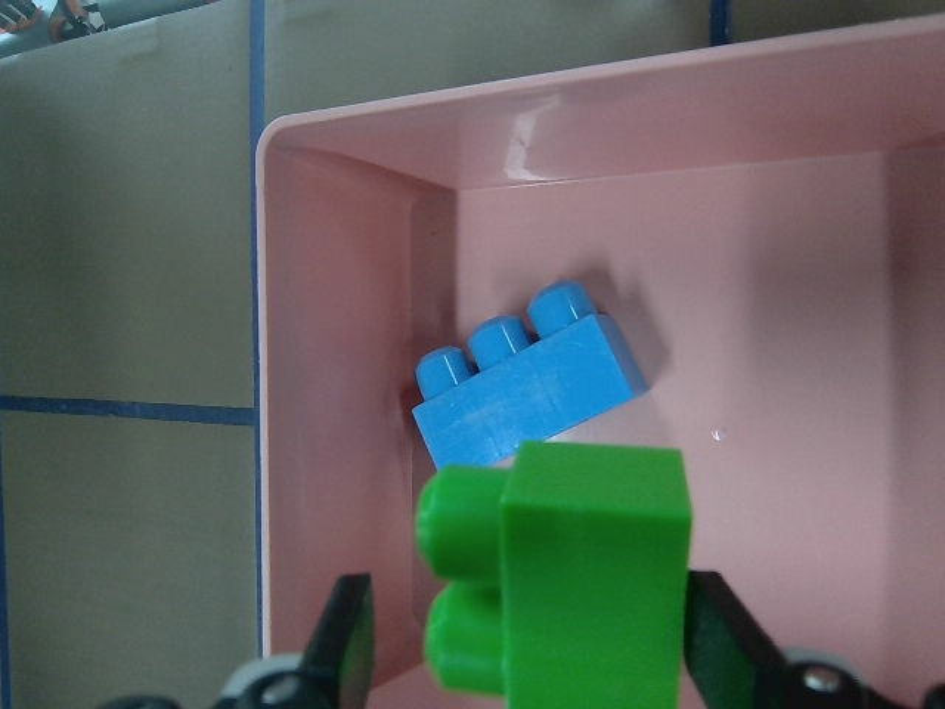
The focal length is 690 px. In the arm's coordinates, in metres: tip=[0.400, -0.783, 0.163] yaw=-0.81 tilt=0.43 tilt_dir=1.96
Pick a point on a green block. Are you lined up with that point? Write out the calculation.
Green block: at (558, 612)
Where the gripper would land: (526, 601)
Error right in the picture ≈ 0.014 m
Error up in the picture ≈ 0.005 m
Picture right, in the arm's axes = (cos(yaw), sin(yaw)) = (cos(-0.81), sin(-0.81)) = (0.689, -0.724)
Picture up, in the arm's axes = (-sin(yaw), cos(yaw)) = (0.724, 0.689)
Move = error right × picture right + error up × picture up = 0.014 × (0.689, -0.724) + 0.005 × (0.724, 0.689) = (0.013, -0.007) m
New position = tip + move = (0.400, -0.783) + (0.013, -0.007) = (0.413, -0.790) m
Length of the move = √(0.013² + (-0.007)²) = 0.015 m
Lined up (within 0.02 m)? 0.015 < 0.02, so yes
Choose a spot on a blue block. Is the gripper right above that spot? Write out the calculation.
Blue block: at (533, 390)
Where the gripper would land: (526, 601)
Error right in the picture ≈ -0.037 m
Error up in the picture ≈ 0.047 m
Picture right, in the arm's axes = (cos(yaw), sin(yaw)) = (cos(-0.81), sin(-0.81)) = (0.689, -0.724)
Picture up, in the arm's axes = (-sin(yaw), cos(yaw)) = (0.724, 0.689)
Move = error right × picture right + error up × picture up = -0.037 × (0.689, -0.724) + 0.047 × (0.724, 0.689) = (0.009, 0.059) m
New position = tip + move = (0.400, -0.783) + (0.009, 0.059) = (0.409, -0.724) m
Length of the move = √(0.009² + 0.059²) = 0.060 m
Lined up (within 0.02 m)? 0.060 ≥ 0.02, so no
